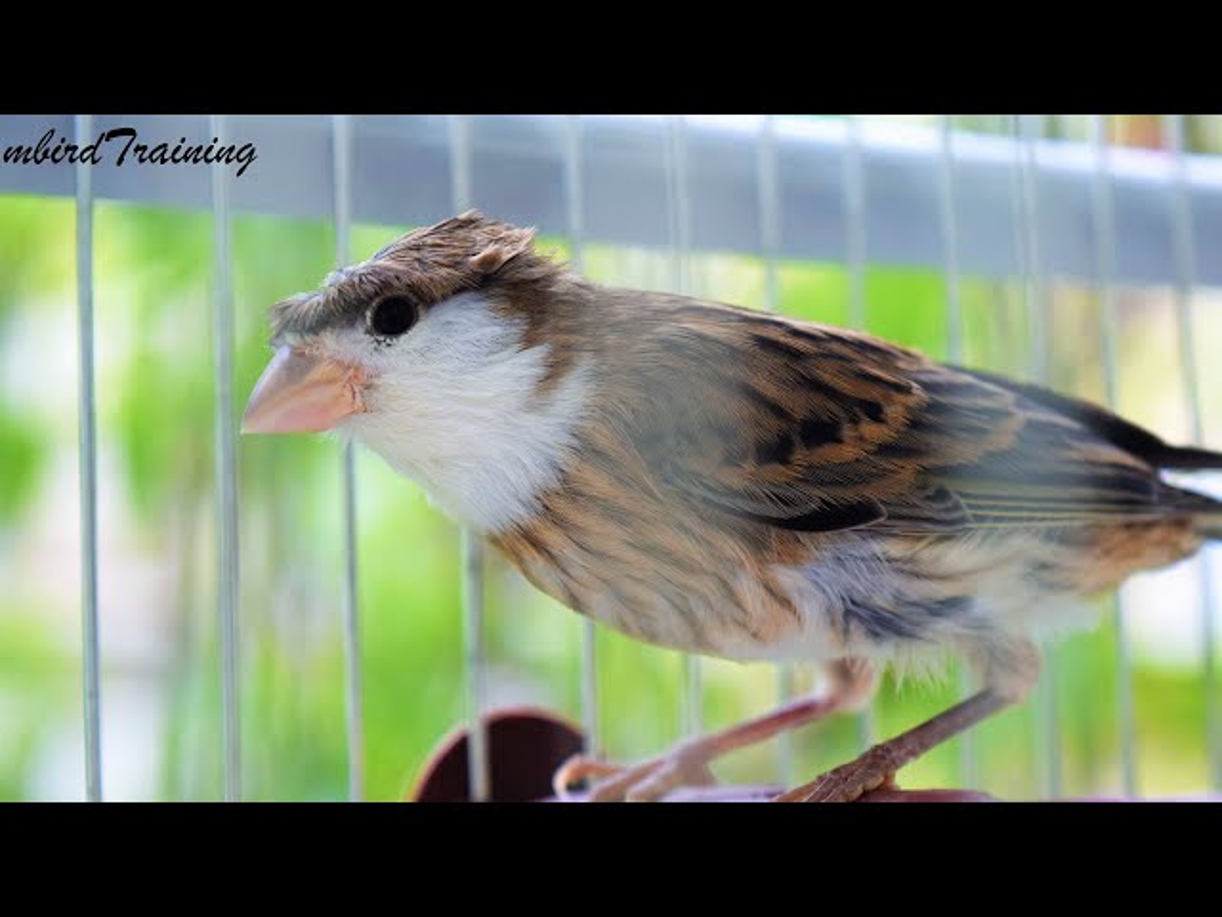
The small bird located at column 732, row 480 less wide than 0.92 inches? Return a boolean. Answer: false
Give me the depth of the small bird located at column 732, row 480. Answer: 8.2 inches
